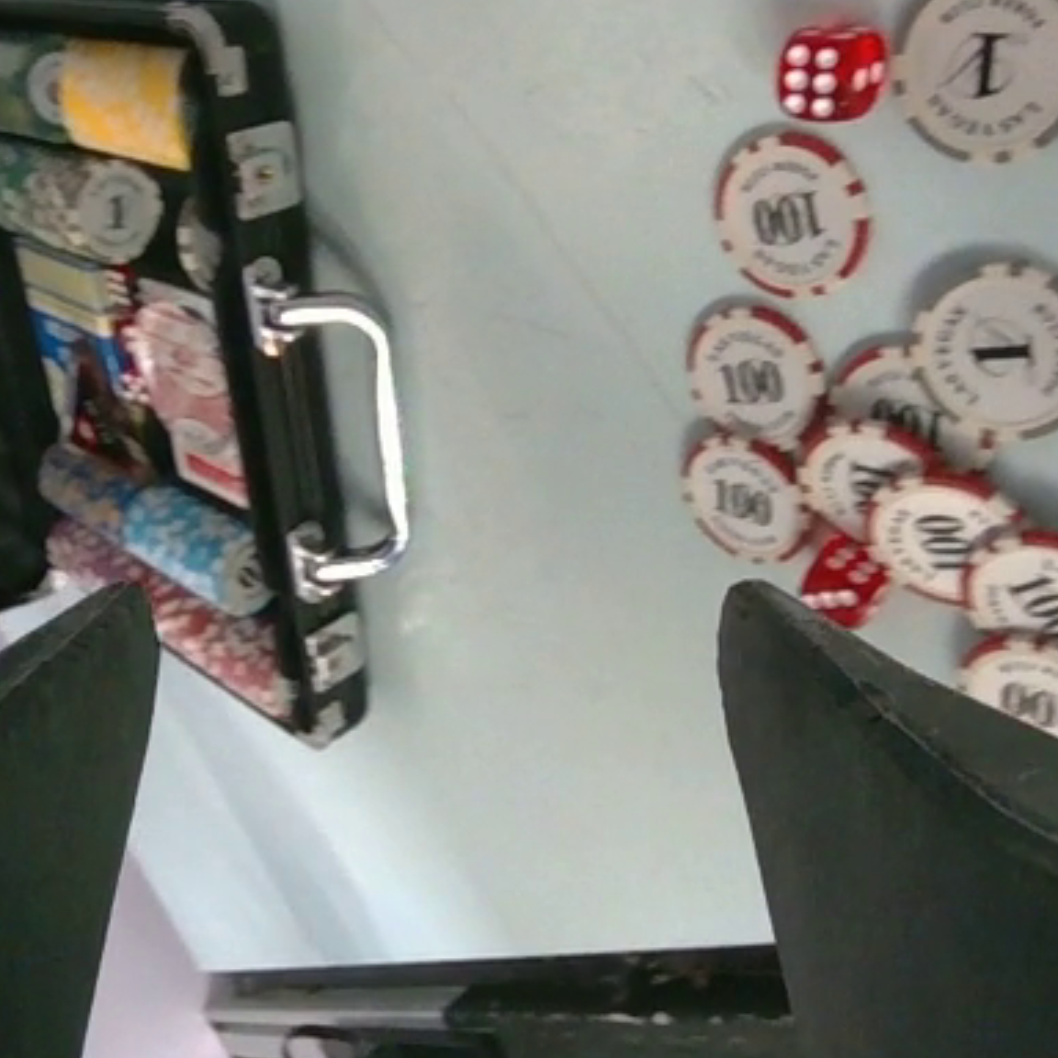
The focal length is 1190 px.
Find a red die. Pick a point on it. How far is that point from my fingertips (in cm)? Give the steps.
Where the fingertips would meet: at (431, 599), depth ≈ 14.9 cm
Red die: at (836, 56), depth ≈ 24.5 cm
Forward = object depth − fingertip depth = 24.5 − 14.9 = 9.6 cm
Right of the fingertips ≈ 8.3 cm
Down from the fingertips ≈ -10.1 cm
Straight-line distance = √(forward² + right² + down²) = √(9.6² + 8.3² + (-10.1)²) = 16.2 cm
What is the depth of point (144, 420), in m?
0.505
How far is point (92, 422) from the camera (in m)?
0.531
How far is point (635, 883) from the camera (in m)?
0.437
